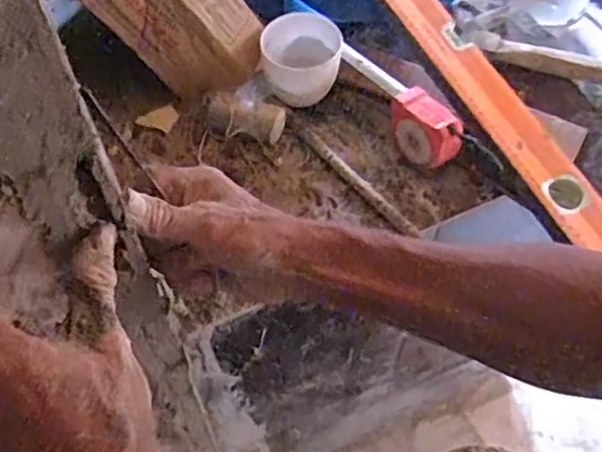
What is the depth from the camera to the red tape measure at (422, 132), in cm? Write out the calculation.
Edges: (420, 87), (420, 166)
True size parallel to the image plane ~ 8.7 cm
Size in the image = 166 - 87 = 79 px
Focal length ~ 650 px
Distance from the camera = focal length * true size / size in the image = 650 * 8.7 / 79 = 71.6 cm
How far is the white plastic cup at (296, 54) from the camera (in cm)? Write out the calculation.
Edges: (301, 11), (301, 108)
True size parallel to the image plane ~ 11.8 cm
Size in the image = 108 - 11 = 97 px
Distance from the camera = focal length * true size / size in the image = 650 * 11.8 / 97 = 79.1 cm
